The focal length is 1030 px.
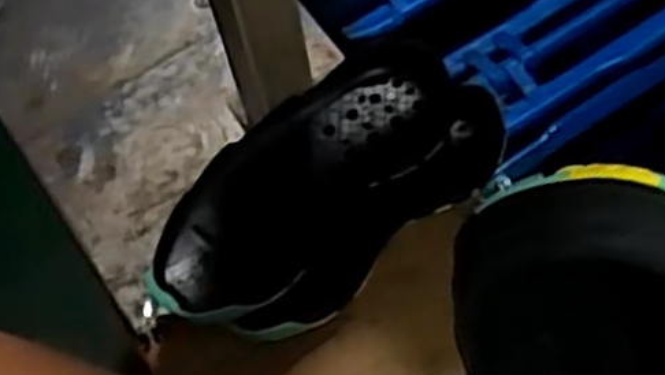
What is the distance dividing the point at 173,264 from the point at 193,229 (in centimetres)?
2.7

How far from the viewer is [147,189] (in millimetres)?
748

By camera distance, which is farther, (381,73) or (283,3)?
(381,73)

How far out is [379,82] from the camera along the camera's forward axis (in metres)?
0.689

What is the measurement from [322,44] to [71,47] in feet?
0.648

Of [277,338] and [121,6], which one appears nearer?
[277,338]

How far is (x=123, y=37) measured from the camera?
822 mm

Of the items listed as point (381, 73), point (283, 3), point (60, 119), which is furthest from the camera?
point (60, 119)

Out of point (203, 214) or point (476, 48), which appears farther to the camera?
point (476, 48)

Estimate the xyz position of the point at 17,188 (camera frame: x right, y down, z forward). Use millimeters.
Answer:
(-572, 3, 1912)

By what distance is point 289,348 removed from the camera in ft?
2.239

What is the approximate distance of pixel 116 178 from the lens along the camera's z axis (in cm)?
75.5

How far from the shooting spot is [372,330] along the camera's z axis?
0.697 metres

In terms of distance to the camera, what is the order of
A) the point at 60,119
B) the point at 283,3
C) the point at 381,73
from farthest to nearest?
the point at 60,119 > the point at 381,73 > the point at 283,3

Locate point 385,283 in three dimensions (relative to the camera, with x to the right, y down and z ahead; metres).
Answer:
(0.035, 0.065, 0.691)

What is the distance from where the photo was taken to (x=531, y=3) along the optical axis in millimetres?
860

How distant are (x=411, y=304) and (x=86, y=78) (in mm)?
304

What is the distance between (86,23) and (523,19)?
349 millimetres

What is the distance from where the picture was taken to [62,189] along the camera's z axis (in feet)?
2.472

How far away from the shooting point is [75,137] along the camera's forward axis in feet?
2.575

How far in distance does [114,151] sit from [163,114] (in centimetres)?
4.6

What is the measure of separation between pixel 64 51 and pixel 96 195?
0.452ft

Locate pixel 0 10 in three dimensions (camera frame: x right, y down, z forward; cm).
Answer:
(-26.2, -13.9, 84.5)
